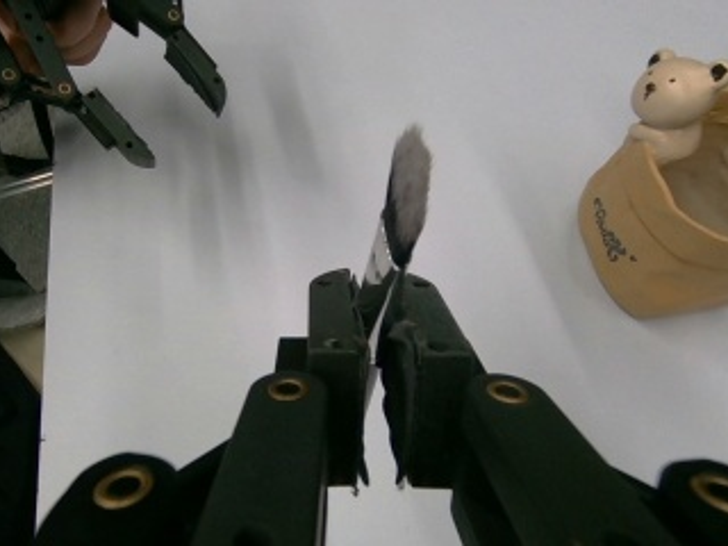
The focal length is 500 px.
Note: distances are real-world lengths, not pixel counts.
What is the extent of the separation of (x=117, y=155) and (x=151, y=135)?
0.094 feet

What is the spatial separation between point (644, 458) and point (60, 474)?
28.0cm

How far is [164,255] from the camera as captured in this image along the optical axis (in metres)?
0.297

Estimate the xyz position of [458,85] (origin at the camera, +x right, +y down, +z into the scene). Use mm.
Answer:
(62, -126, 338)

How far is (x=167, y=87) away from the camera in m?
0.366

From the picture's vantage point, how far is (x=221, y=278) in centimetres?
28.6

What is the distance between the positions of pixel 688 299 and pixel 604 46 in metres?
0.198

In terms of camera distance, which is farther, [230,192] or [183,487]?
[230,192]

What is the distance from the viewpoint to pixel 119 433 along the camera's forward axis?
24.9 cm

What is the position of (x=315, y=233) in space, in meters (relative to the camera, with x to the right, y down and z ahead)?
(-0.030, -0.024, 0.294)

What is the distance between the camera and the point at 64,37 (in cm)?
25.3

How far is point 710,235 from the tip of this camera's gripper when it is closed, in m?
0.147

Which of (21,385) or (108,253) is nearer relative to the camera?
(108,253)

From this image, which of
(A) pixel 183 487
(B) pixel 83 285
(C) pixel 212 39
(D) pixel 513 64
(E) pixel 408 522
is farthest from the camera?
(C) pixel 212 39

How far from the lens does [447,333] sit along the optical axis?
8.5 centimetres

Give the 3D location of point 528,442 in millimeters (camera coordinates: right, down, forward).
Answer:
(20, 21, 63)

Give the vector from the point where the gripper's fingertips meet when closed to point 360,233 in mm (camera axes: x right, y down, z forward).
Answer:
(-1, -30, 179)

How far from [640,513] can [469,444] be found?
0.87 inches

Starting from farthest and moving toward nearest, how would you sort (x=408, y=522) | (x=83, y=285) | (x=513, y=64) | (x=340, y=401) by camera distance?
(x=513, y=64)
(x=83, y=285)
(x=408, y=522)
(x=340, y=401)

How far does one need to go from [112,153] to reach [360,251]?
202 millimetres

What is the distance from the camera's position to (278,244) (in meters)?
0.293

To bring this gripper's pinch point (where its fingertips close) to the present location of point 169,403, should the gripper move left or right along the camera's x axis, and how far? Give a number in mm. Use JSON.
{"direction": "left", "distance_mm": 102}

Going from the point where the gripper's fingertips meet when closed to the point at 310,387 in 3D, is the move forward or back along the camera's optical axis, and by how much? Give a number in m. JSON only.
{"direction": "back", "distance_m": 0.040}

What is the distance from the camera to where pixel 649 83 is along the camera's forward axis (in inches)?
7.70

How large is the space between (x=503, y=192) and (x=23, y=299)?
0.401 meters

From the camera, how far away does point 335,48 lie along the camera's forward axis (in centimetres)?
36.6

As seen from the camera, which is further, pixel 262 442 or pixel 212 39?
pixel 212 39
